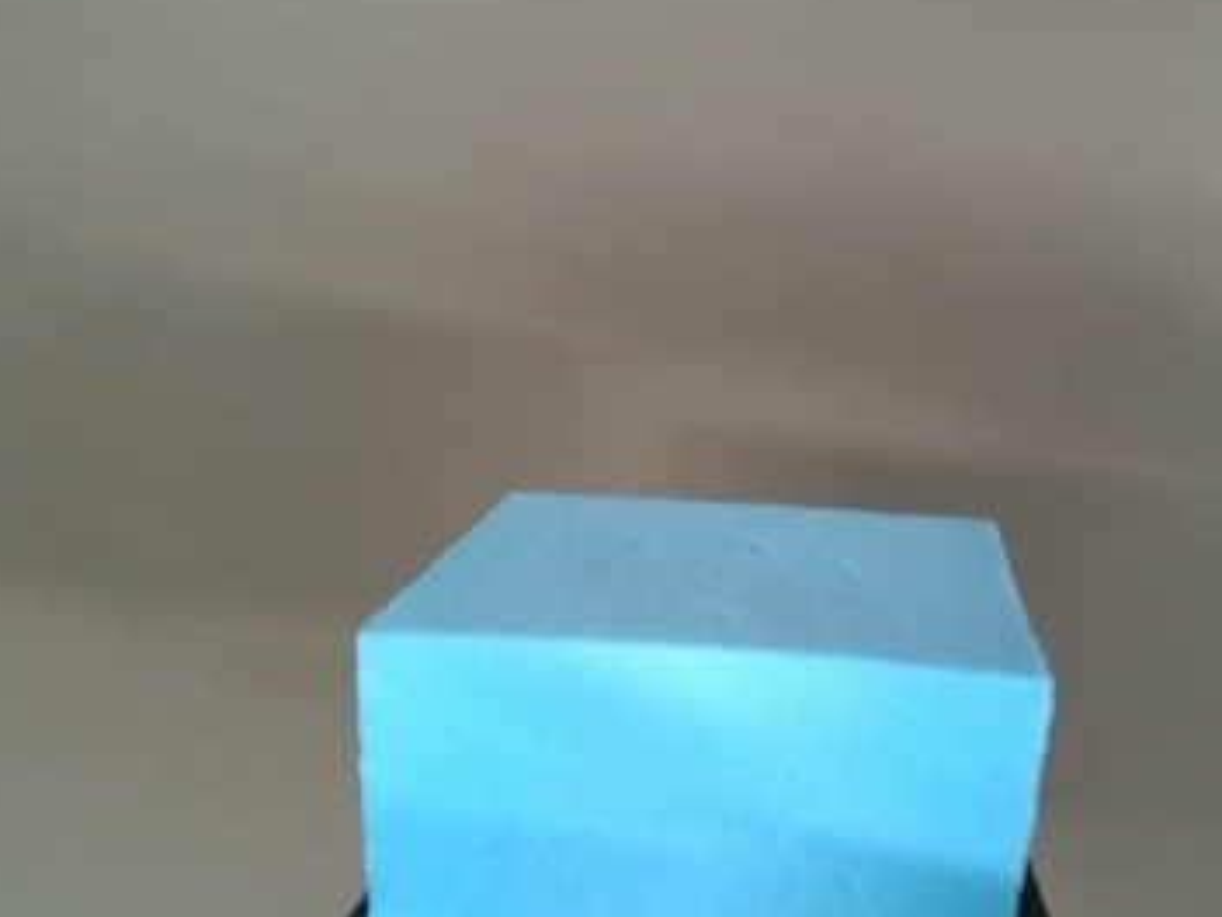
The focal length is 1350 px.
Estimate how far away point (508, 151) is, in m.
0.25
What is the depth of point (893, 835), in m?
0.12
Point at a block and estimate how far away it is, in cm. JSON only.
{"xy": [702, 758], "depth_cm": 12.3}
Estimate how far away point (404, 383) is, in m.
0.26
